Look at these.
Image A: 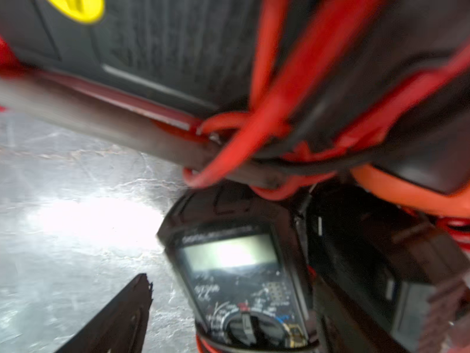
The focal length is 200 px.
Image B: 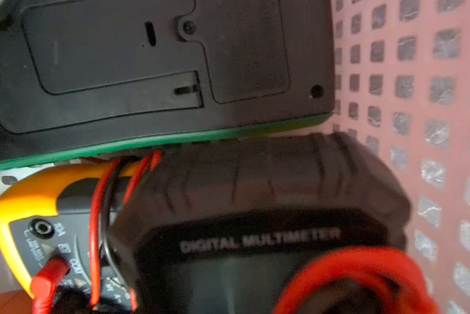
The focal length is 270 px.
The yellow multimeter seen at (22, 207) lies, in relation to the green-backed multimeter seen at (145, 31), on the left side of it in the image.
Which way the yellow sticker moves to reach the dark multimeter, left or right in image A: right.
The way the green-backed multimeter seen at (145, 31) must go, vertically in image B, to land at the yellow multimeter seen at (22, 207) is down.
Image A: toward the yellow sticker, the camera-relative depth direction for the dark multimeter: closer
